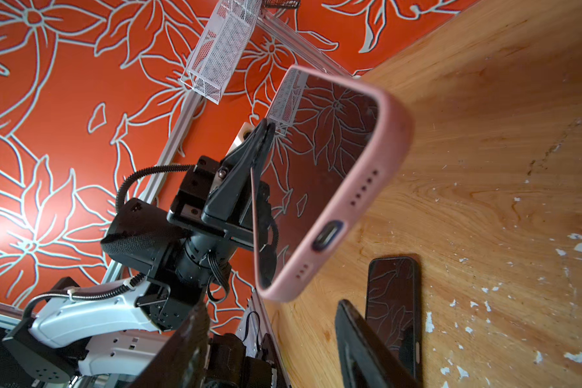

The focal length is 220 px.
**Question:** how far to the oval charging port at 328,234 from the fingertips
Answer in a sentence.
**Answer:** The gap between the jaw tips and the oval charging port at 328,234 is about 2.1 in.

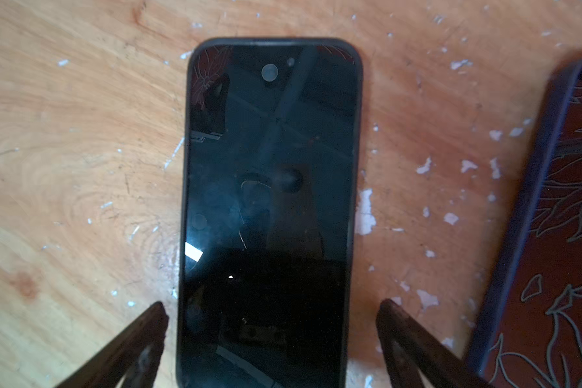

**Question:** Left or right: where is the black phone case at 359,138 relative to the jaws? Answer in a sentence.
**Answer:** Relative to my fingers, the black phone case at 359,138 is on my right.

